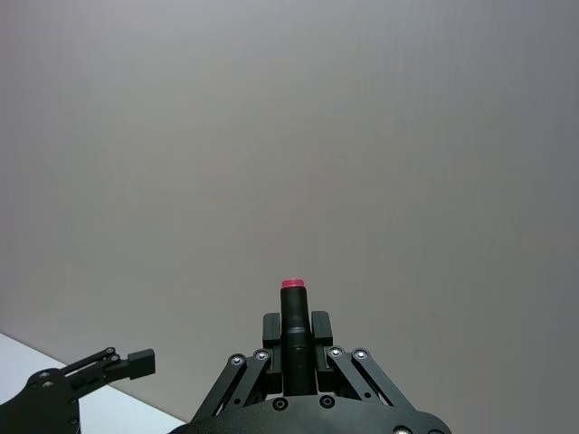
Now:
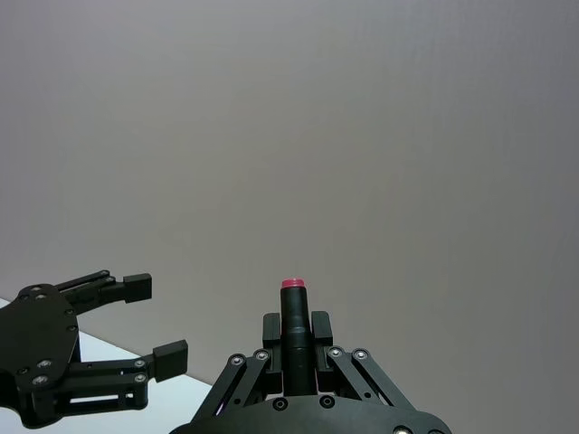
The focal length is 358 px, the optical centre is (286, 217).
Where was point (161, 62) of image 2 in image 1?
[169, 126]
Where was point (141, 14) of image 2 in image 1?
[151, 81]
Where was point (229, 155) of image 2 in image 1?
[234, 214]
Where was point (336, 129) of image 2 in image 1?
[336, 192]
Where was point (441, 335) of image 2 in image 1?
[450, 400]
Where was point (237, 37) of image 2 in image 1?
[238, 103]
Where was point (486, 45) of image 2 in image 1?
[476, 113]
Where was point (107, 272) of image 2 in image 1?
[112, 349]
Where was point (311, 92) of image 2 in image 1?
[310, 156]
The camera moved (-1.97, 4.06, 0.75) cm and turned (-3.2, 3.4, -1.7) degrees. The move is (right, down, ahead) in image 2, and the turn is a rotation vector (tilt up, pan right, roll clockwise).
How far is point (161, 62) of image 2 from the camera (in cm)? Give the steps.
In image 1: (169, 126)
Lens distortion: small
Corrected for the turn = (169, 126) rotated by (3.2, -3.4, 1.7) degrees = (146, 98)
Disparity in y = 98 - 62 = 36 px
Pixels from centre = 98 - 217 = -119 px
Depth = (focal length * move down - pixels from centre * move ahead) / disparity = (358 * 4.06 - (-119) * 0.75) / 36 = (1453.48 - (-89.25)) / 36 = 1542.73 / 36 = 42.9 cm
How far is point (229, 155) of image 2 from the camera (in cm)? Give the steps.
In image 1: (234, 214)
Lens distortion: small
Corrected for the turn = (234, 214) rotated by (3.2, -3.4, 1.7) degrees = (212, 192)
Disparity in y = 192 - 155 = 37 px
Pixels from centre = 192 - 217 = -25 px
Depth = (focal length * move down - pixels from centre * move ahead) / disparity = (358 * 4.06 - (-25) * 0.75) / 37 = (1453.48 - (-18.75)) / 37 = 1472.23 / 37 = 39.8 cm
